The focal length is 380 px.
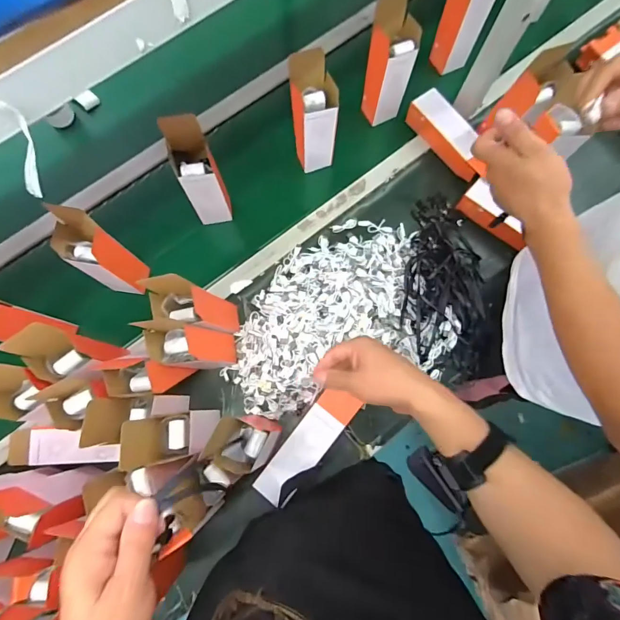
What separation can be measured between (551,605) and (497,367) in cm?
44.7

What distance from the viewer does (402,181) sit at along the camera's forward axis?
2.687 ft

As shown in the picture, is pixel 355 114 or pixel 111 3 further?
pixel 355 114

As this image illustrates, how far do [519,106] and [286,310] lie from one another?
539mm

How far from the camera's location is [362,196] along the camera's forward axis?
0.811 meters

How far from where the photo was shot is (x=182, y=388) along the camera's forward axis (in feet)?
2.328

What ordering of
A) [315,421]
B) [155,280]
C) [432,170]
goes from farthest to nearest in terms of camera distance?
[432,170] → [315,421] → [155,280]

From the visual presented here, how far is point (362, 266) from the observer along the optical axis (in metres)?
0.734

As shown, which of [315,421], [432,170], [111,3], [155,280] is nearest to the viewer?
[111,3]

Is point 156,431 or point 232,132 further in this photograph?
point 232,132

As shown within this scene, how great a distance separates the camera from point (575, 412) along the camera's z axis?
22.33 inches

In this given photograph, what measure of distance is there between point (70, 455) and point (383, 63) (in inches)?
35.10

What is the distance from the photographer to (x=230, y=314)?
740mm

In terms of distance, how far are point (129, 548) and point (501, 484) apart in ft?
1.059

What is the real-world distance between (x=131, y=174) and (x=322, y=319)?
0.526 meters

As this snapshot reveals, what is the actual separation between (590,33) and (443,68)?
0.370m

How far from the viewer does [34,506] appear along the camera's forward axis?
52.2 centimetres

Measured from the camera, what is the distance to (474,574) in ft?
3.227

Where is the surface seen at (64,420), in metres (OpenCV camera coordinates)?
(-0.345, 0.155, 0.528)

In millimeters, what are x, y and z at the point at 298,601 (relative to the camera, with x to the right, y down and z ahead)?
(-10, 239, 309)

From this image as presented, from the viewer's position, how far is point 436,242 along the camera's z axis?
2.557ft

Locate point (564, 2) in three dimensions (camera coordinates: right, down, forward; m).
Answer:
(0.698, -0.845, 1.043)

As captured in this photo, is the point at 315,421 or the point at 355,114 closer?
the point at 315,421
